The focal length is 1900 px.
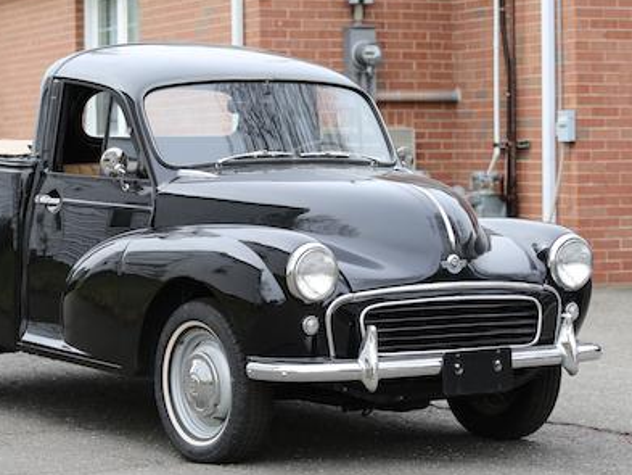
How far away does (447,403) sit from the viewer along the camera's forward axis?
9459mm

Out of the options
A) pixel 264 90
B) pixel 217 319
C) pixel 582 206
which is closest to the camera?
pixel 217 319

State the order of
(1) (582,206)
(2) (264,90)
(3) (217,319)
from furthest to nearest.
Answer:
(1) (582,206), (2) (264,90), (3) (217,319)

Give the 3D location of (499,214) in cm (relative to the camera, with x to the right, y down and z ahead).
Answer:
(156, -19, 1630)

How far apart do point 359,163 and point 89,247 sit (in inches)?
52.9

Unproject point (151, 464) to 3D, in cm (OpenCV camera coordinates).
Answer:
(-68, 94, 789)

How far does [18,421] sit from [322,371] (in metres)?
2.28

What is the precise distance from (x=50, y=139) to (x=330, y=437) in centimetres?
200

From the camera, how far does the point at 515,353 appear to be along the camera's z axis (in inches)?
313

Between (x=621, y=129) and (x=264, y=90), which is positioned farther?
(x=621, y=129)

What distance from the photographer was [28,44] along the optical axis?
831 inches

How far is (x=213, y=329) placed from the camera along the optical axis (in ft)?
25.4

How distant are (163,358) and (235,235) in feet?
2.13

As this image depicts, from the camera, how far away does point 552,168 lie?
1605 centimetres

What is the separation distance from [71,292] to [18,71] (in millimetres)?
13058

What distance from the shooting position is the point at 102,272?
331 inches

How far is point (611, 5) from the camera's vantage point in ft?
52.3

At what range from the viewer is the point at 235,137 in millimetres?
8871

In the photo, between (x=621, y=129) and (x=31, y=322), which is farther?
(x=621, y=129)

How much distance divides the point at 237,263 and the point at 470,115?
32.3ft

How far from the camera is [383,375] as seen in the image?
24.6 feet

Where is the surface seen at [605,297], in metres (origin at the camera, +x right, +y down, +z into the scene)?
(2.26, 0.46, 14.95)

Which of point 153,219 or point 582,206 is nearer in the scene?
point 153,219
